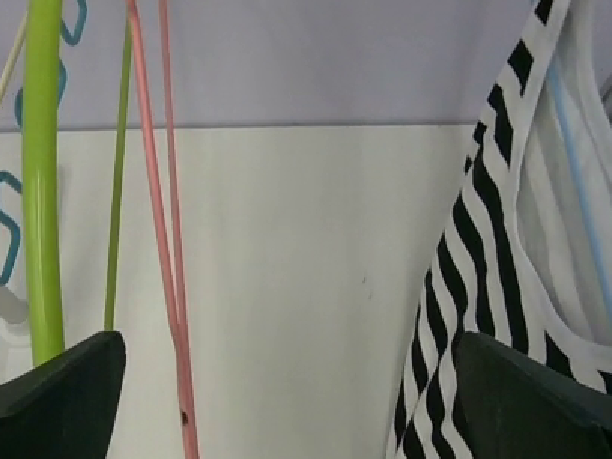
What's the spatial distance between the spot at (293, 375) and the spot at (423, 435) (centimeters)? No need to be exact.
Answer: Approximately 16 centimetres
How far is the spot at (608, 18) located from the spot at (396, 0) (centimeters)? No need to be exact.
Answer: Approximately 22 centimetres
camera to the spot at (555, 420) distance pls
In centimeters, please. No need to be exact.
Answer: Approximately 9 centimetres
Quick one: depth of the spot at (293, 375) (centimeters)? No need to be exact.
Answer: Approximately 59 centimetres
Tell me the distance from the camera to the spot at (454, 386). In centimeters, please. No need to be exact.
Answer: Approximately 45 centimetres
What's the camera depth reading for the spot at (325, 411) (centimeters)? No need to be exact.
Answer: Approximately 58 centimetres
